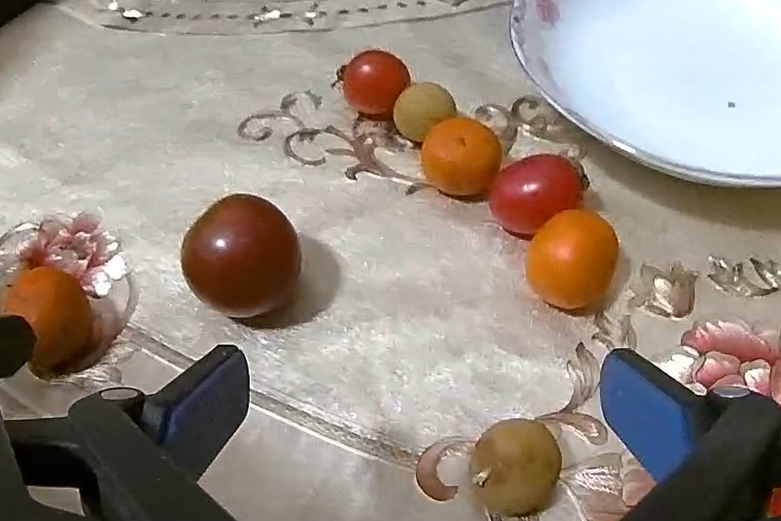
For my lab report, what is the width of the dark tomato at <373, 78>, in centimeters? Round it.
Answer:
3 cm
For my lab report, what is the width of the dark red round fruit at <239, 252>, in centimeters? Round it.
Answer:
4 cm
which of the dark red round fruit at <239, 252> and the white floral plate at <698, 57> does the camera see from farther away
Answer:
the white floral plate
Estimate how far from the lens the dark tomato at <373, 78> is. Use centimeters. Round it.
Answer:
28 cm
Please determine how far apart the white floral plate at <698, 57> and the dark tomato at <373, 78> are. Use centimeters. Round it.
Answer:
16 cm
